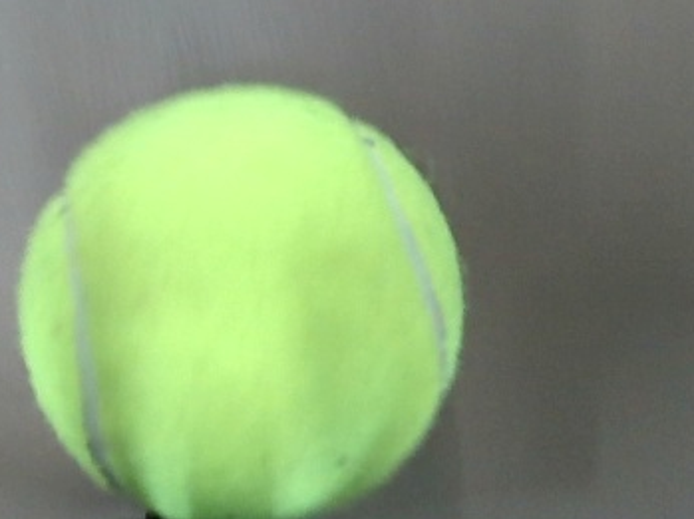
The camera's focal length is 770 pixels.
**Question:** For my lab report, what is the width of the yellow-green tennis ball at pixel [243, 277] (mm)? Return JSON.
**Answer:** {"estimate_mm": 80}

**Question:** What's the camera's distance to the yellow-green tennis ball at pixel [243, 277] (mm)? Return JSON.
**Answer:** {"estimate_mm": 131}

